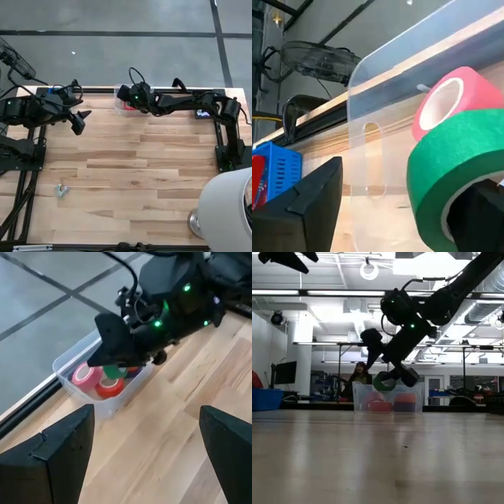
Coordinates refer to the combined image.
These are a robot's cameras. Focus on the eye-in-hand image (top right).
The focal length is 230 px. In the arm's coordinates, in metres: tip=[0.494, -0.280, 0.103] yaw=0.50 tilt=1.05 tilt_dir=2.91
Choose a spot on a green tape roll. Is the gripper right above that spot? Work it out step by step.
Green tape roll: at (491, 168)
Going straight down, the gripper lands at: (487, 172)
Gap right in the image ≈ 0.047 m
Gap up in the image ≈ -0.004 m
Image right, in the arm's axes = (cos(yaw), sin(yaw)) = (cos(0.50), sin(0.50)) = (0.878, 0.479)
Image up, in the arm's axes = (-sin(yaw), cos(yaw)) = (-0.479, 0.878)
Move = gap right × image right + gap up × image up = 0.047 × (0.878, 0.479) + (-0.004) × (-0.479, 0.878) = (0.043, 0.019) m
Goal = tip + move = (0.494, -0.280) + (0.043, 0.019) = (0.537, -0.261) m
Distance to move = √(0.043² + 0.019²) = 0.047 m
Lined up (within 0.02 m)? 0.047 ≥ 0.02, so no
